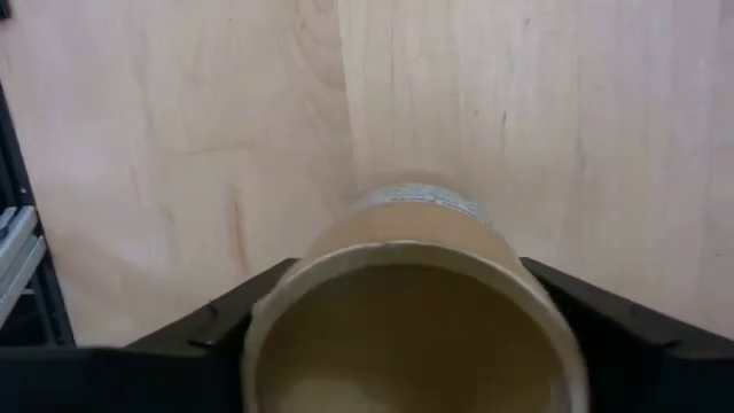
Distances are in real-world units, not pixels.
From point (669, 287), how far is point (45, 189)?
30.6cm

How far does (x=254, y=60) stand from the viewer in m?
0.163

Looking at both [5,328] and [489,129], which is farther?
[5,328]

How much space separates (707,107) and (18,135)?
317 mm

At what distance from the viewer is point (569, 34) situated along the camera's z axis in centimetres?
13.7

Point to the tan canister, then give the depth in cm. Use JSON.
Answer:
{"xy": [414, 301], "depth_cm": 7.1}

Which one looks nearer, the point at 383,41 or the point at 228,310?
the point at 228,310

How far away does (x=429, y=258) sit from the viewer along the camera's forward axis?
0.065 metres

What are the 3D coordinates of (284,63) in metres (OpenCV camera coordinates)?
(-0.037, -0.063, 0.160)

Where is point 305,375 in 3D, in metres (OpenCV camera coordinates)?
(-0.013, 0.034, 0.074)

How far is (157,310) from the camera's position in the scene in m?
0.202

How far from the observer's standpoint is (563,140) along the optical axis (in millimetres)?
144

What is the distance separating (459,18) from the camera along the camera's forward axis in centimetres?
14.3

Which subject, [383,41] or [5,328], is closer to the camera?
[383,41]

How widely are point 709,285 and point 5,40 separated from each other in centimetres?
34.1

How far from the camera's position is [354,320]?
7.2 cm

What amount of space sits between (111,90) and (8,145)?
0.076 m

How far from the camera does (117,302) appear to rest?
8.12 inches
